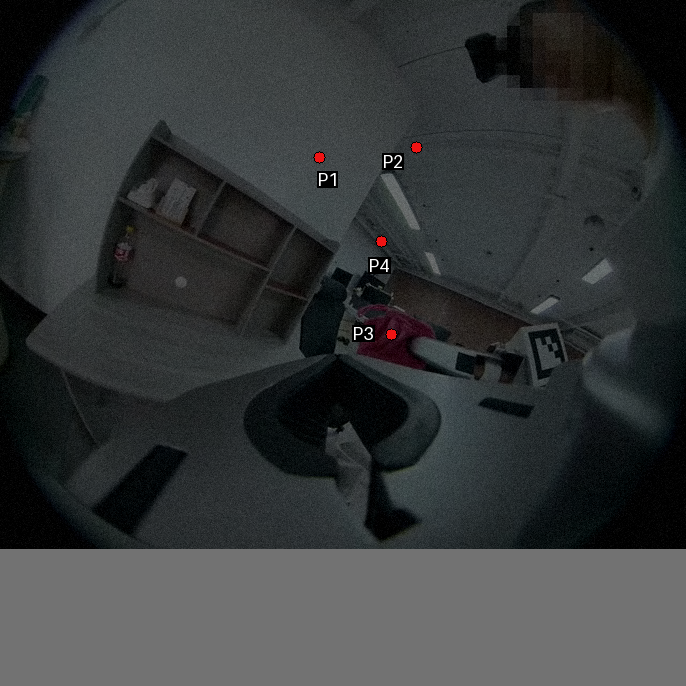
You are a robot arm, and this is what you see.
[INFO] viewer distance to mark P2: 1.53 m
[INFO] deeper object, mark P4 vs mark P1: mark P4
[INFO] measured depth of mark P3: 0.19 m
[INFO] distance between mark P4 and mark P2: 3.16 m
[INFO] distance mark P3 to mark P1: 0.86 m
